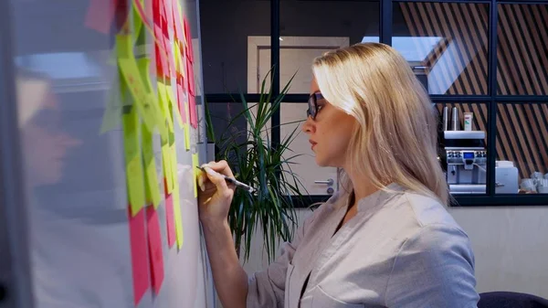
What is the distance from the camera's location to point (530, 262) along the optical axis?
411 centimetres

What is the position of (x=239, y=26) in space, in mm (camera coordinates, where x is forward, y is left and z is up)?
(4551, 294, 1090)

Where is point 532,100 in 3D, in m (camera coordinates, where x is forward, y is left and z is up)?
(4.24, -2.06, 0.42)

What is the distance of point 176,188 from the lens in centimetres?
71

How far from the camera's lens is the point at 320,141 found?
3.84 feet

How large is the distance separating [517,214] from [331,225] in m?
3.39

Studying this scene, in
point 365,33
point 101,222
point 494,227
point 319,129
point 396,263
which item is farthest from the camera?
point 365,33

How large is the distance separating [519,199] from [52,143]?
4.39 metres

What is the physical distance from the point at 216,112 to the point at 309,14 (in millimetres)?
1601

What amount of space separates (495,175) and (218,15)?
2.67 meters

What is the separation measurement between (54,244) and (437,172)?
942mm

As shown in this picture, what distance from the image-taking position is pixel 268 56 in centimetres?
423

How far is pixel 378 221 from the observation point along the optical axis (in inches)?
40.1

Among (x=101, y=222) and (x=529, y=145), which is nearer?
(x=101, y=222)

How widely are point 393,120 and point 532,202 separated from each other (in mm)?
3578

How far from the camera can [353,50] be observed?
1128 mm

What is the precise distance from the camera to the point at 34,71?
226 millimetres

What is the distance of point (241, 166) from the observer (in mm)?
2850

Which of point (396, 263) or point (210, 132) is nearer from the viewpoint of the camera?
point (396, 263)

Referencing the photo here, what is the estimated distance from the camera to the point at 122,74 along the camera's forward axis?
384 millimetres

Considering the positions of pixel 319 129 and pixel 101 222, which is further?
pixel 319 129

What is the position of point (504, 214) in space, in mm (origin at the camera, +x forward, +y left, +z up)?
(4102, -1785, -467)

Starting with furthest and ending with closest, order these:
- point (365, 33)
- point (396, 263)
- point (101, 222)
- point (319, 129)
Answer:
1. point (365, 33)
2. point (319, 129)
3. point (396, 263)
4. point (101, 222)
